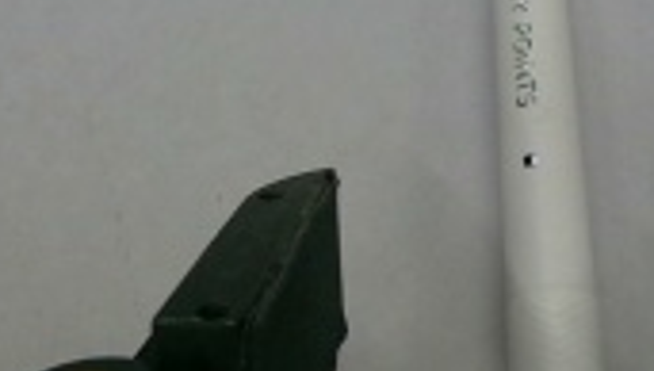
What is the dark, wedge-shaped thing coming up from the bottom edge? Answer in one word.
Gripper

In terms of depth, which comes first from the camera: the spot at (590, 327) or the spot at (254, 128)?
the spot at (590, 327)

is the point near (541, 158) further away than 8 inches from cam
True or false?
false

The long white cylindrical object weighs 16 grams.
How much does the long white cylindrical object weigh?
16 grams

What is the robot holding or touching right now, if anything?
It doesn't appear to be holding or touching anything.

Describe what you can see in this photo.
A dark, angular gripper finger comes up from the bottom edge in front of a plain grey surface. On the right is a long white cylindrical object with handwritten dark lettering and a small dark spot on it. The picture is somewhat blurry.

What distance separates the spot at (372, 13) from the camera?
6.0 inches

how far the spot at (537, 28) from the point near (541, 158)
1.0 inches

